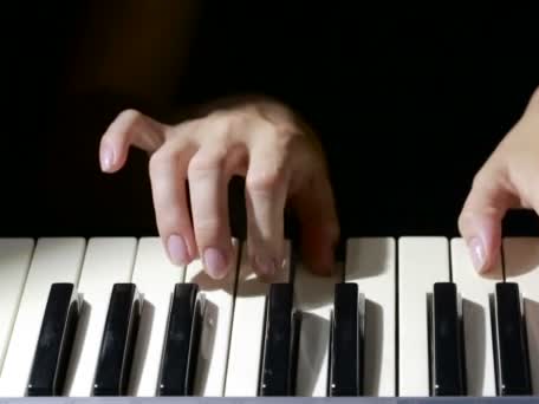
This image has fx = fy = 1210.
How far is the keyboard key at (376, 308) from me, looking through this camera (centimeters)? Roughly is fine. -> 51cm
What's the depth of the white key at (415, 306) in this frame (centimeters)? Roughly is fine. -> 51cm
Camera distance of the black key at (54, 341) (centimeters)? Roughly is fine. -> 50cm
